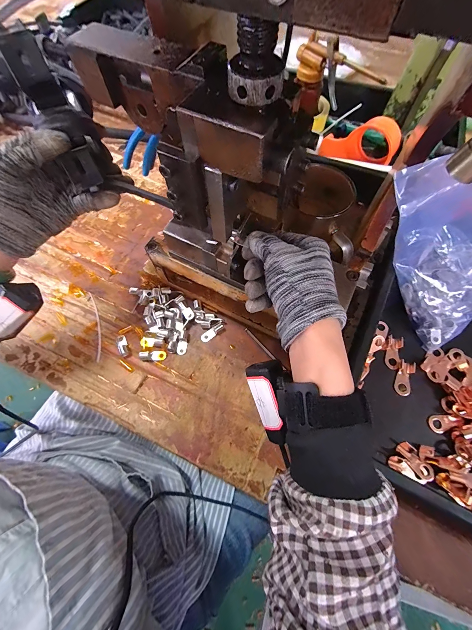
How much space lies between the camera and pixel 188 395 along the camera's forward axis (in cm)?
31.5

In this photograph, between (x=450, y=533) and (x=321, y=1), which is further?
(x=450, y=533)

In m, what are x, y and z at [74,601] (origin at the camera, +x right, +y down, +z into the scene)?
(-0.099, 0.175, 0.157)

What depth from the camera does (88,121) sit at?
22.3 centimetres

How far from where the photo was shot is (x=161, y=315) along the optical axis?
0.348m

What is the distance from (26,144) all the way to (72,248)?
0.235 m

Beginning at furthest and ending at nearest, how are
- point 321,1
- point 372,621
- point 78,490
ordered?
1. point 78,490
2. point 372,621
3. point 321,1

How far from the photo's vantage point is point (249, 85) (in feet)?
0.417

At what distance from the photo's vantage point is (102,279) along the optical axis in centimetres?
38.5

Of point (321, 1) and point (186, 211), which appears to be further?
point (186, 211)

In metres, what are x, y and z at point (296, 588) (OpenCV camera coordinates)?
(0.036, 0.162, 0.152)

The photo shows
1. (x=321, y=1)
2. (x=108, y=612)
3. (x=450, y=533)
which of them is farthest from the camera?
(x=450, y=533)

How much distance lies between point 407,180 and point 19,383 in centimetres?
128.6

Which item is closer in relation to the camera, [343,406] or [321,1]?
[321,1]

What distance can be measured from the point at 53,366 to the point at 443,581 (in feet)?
1.575

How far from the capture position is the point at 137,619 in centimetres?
18.4

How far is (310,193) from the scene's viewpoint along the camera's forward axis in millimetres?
320

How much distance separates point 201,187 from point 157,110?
0.075m

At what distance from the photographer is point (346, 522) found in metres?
0.146

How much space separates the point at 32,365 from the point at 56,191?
22.0 centimetres

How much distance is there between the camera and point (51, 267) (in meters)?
0.393

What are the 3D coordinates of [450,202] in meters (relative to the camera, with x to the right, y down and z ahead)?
(0.210, -0.110, 0.250)

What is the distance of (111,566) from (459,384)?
1.276 ft
